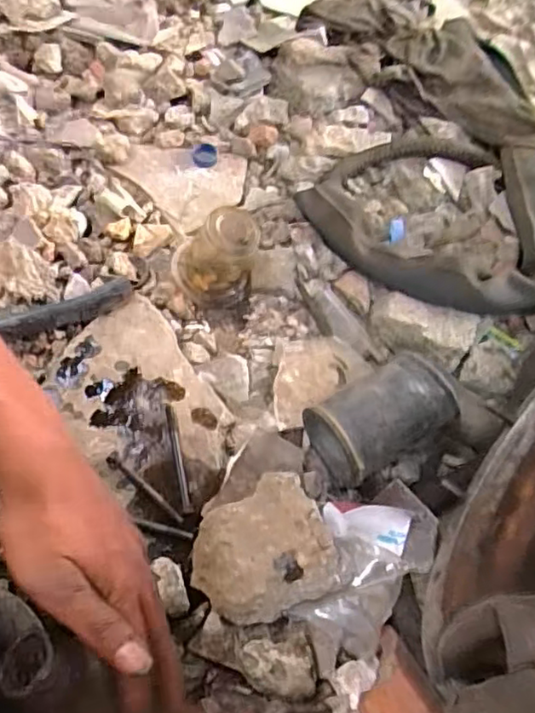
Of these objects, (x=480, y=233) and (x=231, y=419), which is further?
(x=480, y=233)

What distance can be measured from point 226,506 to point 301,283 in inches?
9.80

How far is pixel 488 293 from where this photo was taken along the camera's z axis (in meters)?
0.62

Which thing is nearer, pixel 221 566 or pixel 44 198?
pixel 221 566

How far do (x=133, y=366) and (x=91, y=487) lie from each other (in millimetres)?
272

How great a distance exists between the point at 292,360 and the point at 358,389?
0.09 metres

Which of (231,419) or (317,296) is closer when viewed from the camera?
(231,419)

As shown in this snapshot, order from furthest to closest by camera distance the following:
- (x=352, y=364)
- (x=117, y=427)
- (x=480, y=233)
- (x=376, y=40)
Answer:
(x=376, y=40)
(x=480, y=233)
(x=352, y=364)
(x=117, y=427)

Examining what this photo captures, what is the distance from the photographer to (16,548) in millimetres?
300

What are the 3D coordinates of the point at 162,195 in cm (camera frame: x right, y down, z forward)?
(-12.1, -18.3, 71.7)

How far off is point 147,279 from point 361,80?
1.174 feet

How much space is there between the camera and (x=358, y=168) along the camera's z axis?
0.74m

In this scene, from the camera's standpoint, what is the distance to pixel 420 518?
546 mm

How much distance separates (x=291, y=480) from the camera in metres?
0.54

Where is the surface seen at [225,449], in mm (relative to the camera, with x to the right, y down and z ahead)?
(-39, 86, 568)

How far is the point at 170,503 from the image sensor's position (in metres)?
0.53

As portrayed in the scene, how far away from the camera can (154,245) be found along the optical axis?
675mm

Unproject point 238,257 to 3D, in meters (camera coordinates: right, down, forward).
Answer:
(-0.030, -0.095, 0.613)

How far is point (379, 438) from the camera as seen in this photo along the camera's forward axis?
1.734 feet

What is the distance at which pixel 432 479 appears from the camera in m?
0.58

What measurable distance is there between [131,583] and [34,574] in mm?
55

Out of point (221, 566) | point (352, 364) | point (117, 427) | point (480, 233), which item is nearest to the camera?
point (221, 566)

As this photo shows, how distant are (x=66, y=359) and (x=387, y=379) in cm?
29.8
